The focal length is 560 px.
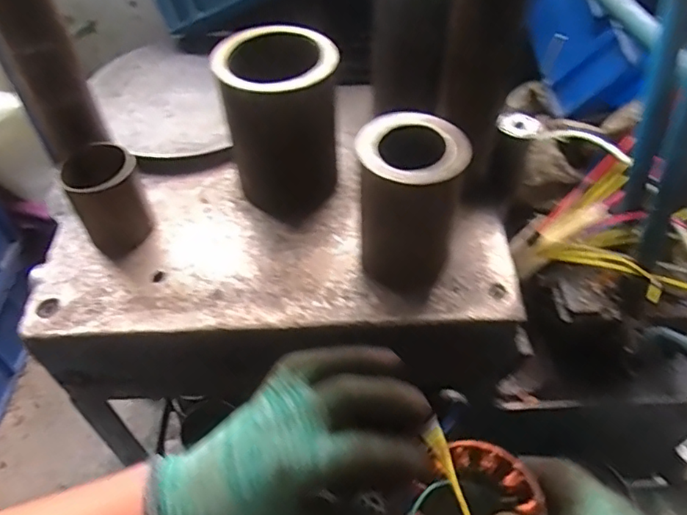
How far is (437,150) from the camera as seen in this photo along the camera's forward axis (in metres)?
0.456

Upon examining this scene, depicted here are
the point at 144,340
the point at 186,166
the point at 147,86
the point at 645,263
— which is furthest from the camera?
the point at 147,86

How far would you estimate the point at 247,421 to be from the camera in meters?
0.358

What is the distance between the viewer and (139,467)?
36.4 centimetres

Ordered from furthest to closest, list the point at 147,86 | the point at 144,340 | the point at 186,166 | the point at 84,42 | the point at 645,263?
the point at 84,42, the point at 147,86, the point at 186,166, the point at 645,263, the point at 144,340

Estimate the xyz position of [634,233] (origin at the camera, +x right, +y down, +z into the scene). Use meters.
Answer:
(0.312, -0.026, 0.599)

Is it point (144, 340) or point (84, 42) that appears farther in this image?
point (84, 42)

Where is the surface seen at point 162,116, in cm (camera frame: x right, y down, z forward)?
(-22.2, -17.3, 68.7)

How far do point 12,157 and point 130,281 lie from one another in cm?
51.5

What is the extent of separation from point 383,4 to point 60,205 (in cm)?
41.0

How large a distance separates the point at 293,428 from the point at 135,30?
913mm

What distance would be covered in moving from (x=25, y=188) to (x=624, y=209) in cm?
93.8

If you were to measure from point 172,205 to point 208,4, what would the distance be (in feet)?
0.990

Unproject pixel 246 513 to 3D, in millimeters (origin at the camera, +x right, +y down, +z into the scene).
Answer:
(-57, 152, 332)

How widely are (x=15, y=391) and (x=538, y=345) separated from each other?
0.845m

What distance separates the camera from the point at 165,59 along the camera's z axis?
77.7 cm

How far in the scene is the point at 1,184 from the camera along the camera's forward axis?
37.70 inches

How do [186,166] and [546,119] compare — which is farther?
[546,119]

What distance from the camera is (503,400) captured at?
642mm

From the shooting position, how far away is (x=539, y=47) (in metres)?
0.808

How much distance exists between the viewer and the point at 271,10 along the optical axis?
0.756m

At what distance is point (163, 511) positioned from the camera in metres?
0.337
